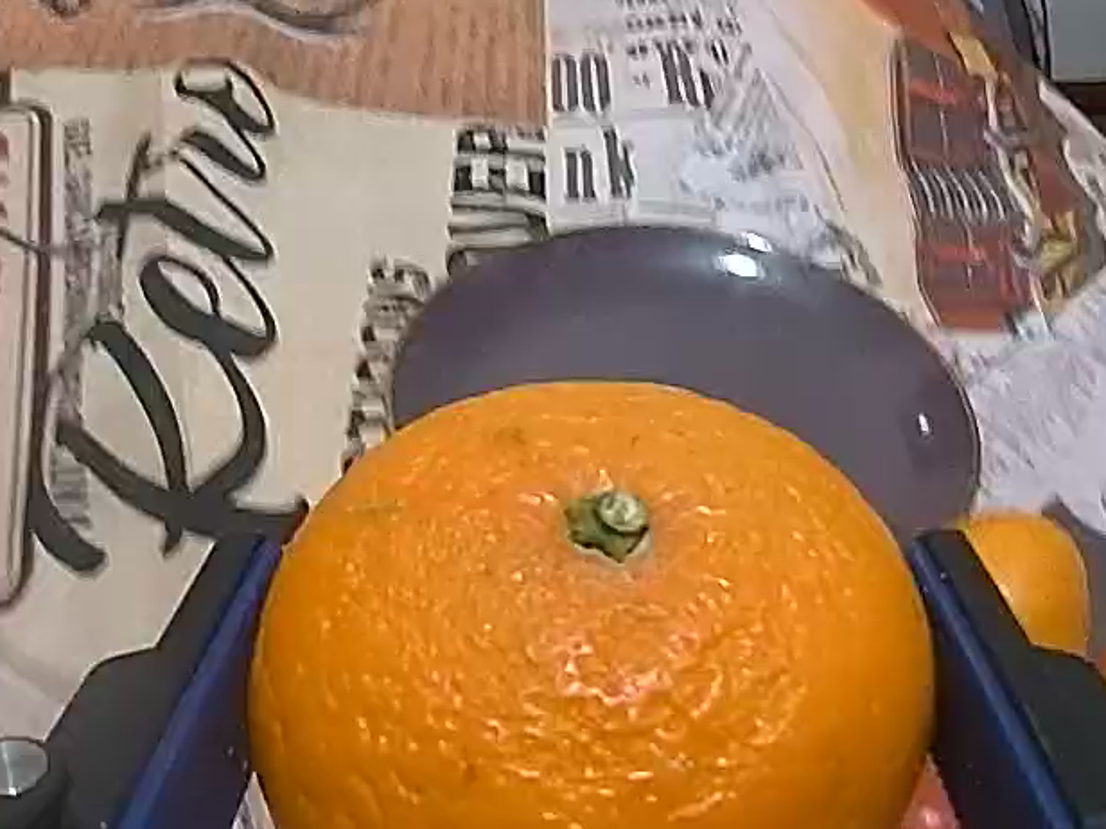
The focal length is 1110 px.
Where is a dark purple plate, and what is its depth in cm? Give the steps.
Pixel: (751, 325)
Edge pixels: (430, 299), (972, 418)
Size in pixels = sqrt((972 - 430)^2 + (418 - 299)^2) = 555 px
True size: about 19.4 cm
Depth = focal length * true size / size in pixels = 1110 * 19.4 / 555 = 38.8 cm
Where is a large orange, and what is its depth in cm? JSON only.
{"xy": [591, 697], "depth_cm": 8.0}
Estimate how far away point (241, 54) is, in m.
0.51
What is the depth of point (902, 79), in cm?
58.4
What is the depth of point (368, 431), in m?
0.35
